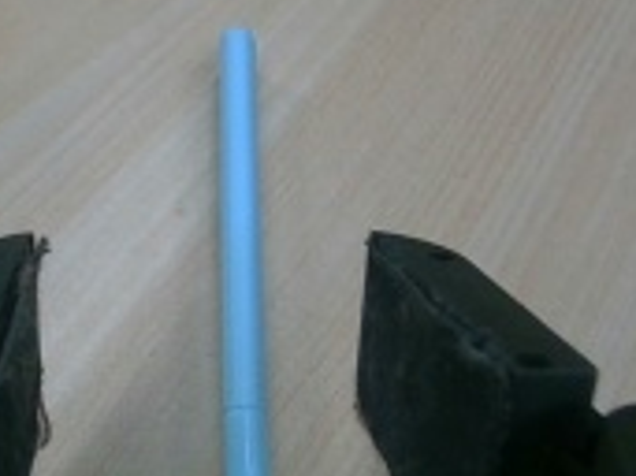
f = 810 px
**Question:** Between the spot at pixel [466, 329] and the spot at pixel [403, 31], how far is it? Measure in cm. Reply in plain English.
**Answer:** The distance separating the spot at pixel [403, 31] and the spot at pixel [466, 329] is roughly 13.2 centimeters.

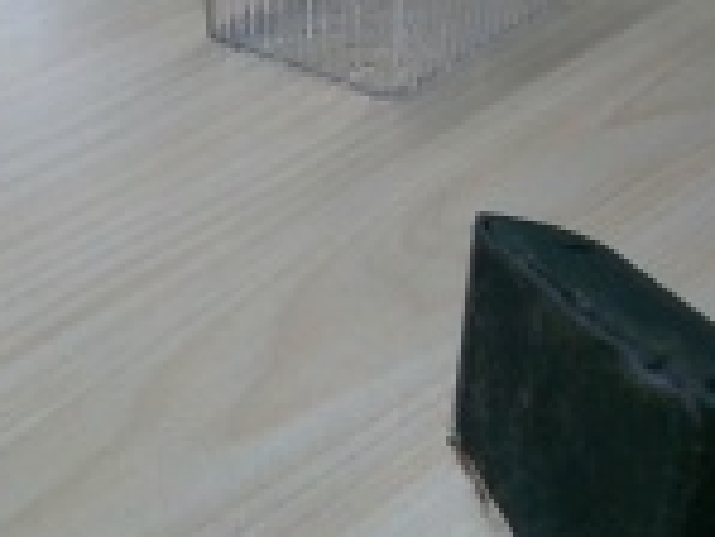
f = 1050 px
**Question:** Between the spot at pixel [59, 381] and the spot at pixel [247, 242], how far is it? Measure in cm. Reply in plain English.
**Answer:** The distance separating the spot at pixel [247, 242] and the spot at pixel [59, 381] is roughly 6.4 centimeters.

